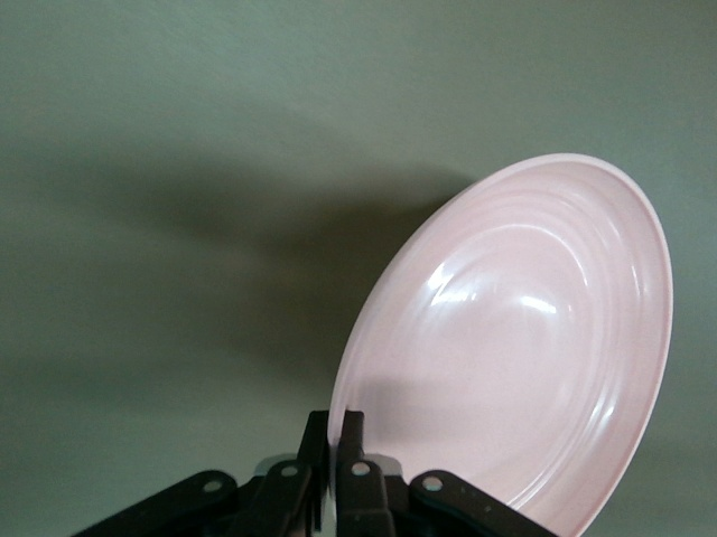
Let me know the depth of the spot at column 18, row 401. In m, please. Estimated at 0.259 m.
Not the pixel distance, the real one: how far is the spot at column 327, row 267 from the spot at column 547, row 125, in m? ~0.175 m
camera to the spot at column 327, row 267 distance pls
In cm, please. Approximately 28.3 cm.
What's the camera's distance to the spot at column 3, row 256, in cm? Roughly 23.1 cm from the viewpoint.
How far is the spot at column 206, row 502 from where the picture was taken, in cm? Estimated at 10.3 cm.
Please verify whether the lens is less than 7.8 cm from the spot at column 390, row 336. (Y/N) N.
